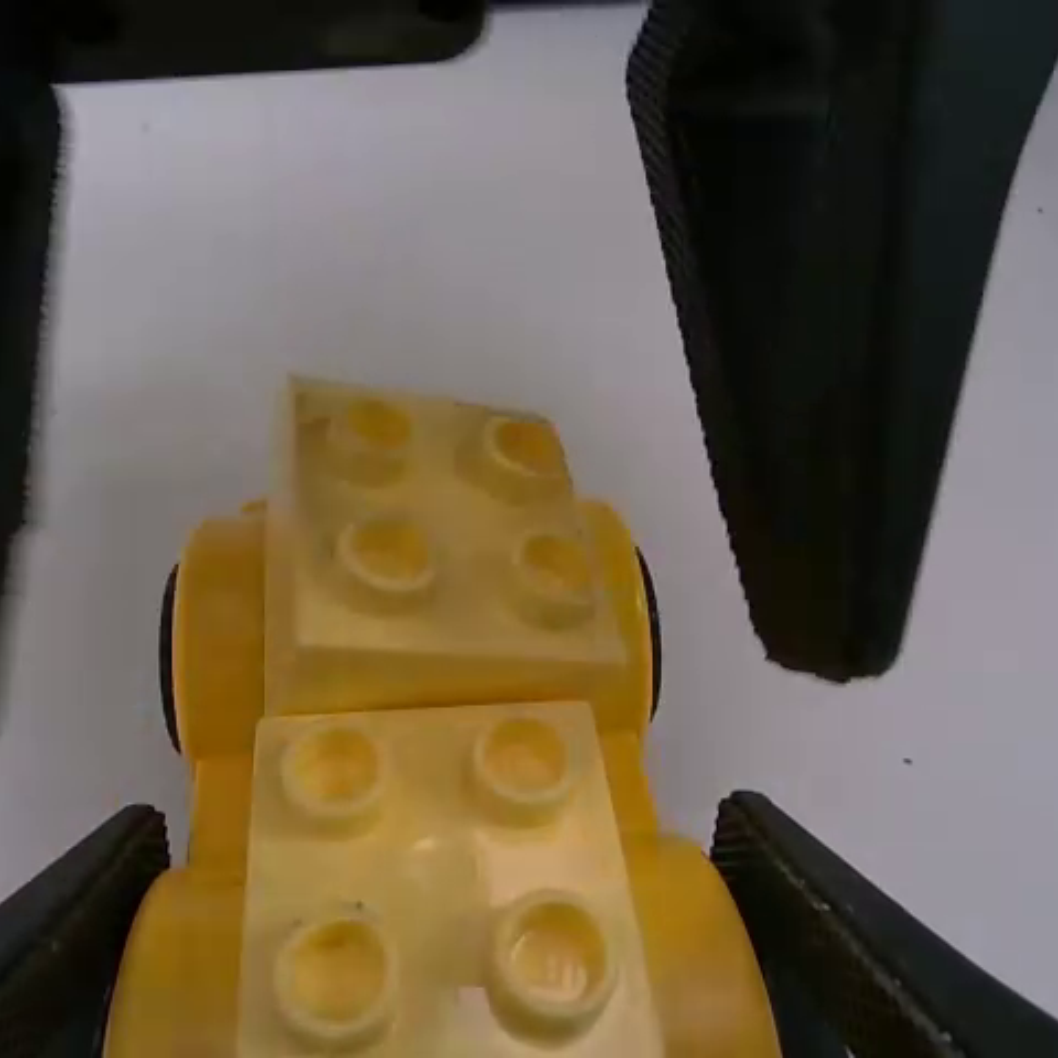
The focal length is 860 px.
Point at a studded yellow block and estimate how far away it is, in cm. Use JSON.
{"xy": [435, 578], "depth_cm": 8.7}
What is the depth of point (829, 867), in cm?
7.6
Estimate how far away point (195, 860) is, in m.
0.077
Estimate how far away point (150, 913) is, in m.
0.068
